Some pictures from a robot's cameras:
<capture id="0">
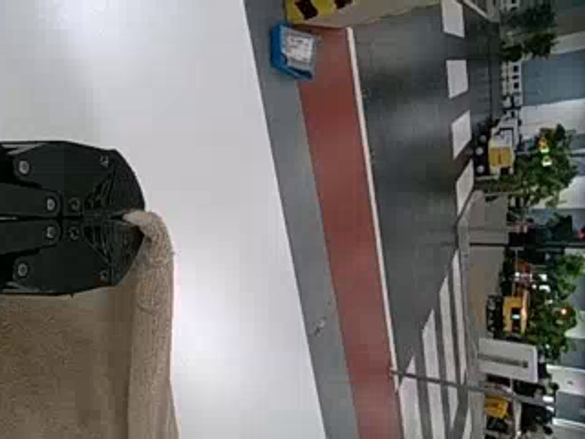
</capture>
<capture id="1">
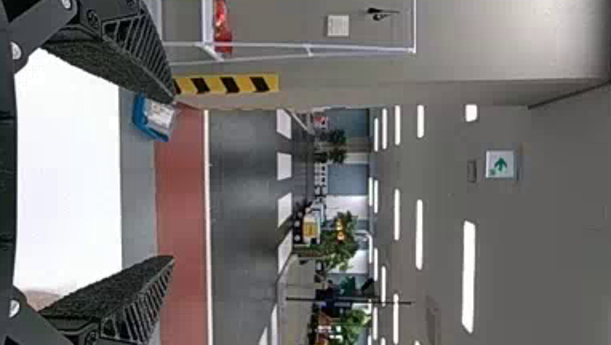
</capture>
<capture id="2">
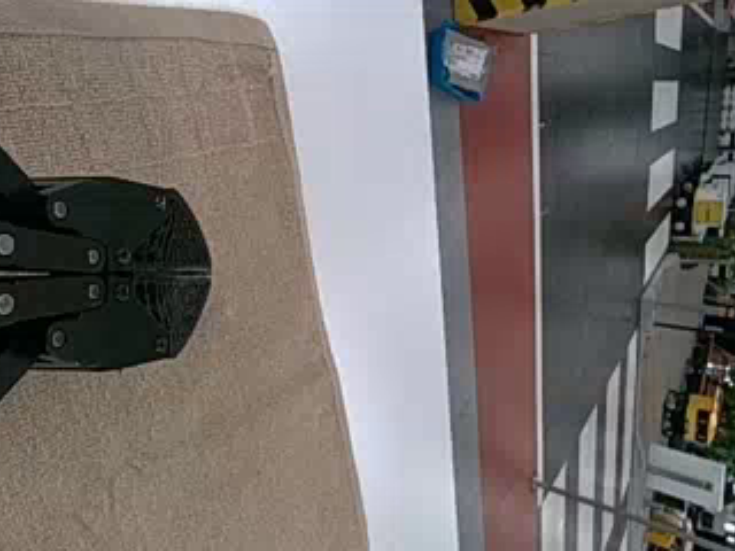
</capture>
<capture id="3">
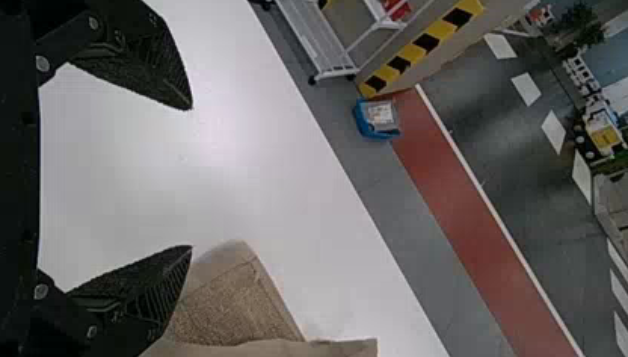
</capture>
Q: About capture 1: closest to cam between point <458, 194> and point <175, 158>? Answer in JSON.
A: {"value": "point <175, 158>"}
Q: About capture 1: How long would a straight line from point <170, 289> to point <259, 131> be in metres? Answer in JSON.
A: {"value_m": 3.29}
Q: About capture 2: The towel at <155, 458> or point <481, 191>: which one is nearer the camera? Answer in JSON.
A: {"value": "towel at <155, 458>"}
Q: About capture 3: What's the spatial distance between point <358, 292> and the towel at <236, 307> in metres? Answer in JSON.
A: {"value_m": 0.13}
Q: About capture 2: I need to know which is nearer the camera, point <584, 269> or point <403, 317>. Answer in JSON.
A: {"value": "point <403, 317>"}
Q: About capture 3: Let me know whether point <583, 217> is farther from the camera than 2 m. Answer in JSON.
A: {"value": true}
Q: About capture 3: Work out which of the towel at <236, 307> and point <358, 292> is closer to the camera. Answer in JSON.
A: {"value": "towel at <236, 307>"}
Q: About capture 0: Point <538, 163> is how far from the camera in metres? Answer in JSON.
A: {"value_m": 8.26}
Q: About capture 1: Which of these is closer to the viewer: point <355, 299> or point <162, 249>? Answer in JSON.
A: {"value": "point <162, 249>"}
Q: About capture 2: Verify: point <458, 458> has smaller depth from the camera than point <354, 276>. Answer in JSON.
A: {"value": false}
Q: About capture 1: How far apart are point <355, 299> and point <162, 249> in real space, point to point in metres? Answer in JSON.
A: {"value_m": 5.04}
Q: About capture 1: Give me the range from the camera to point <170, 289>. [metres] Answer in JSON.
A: {"value_m": 2.41}
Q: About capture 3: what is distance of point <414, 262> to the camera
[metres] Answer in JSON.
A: {"value_m": 1.72}
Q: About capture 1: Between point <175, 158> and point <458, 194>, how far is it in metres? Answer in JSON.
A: {"value_m": 3.45}
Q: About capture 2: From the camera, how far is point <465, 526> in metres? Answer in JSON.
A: {"value_m": 2.53}
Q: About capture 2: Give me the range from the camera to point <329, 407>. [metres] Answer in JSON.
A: {"value_m": 0.38}
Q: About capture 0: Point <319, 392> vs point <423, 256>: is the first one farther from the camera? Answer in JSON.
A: {"value": false}
